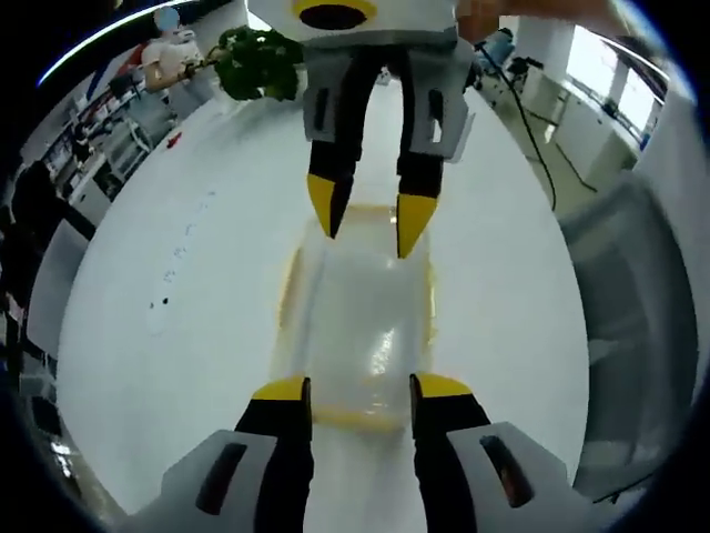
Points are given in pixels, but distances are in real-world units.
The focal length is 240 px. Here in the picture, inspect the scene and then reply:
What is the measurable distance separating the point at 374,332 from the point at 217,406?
0.642 feet

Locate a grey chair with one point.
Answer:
(632,289)

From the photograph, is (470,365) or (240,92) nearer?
(470,365)

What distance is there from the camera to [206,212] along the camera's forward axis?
329 mm

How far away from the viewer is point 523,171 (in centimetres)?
34.4

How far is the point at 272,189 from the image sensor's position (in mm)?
338

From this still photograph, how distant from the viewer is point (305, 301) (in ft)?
0.811

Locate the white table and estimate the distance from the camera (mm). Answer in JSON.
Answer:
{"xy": [166, 222], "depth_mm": 331}

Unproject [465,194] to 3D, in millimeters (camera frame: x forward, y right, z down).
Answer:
(313, 154, -107)

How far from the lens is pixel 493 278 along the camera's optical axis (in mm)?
248

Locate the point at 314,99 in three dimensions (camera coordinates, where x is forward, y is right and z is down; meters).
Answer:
(0.114, -0.028, -0.101)

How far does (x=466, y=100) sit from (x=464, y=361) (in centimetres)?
68.2

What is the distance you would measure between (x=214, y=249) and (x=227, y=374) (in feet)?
0.579

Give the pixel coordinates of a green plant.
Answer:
(261, 61)

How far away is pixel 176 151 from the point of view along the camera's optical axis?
0.488 m

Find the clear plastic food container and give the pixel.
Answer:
(365, 322)

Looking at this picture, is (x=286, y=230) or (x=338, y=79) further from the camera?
(x=286, y=230)

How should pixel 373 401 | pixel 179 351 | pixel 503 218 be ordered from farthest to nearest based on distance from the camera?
pixel 503 218
pixel 179 351
pixel 373 401

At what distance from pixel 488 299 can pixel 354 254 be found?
0.536ft

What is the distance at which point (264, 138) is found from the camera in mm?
429

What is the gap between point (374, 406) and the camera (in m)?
0.193
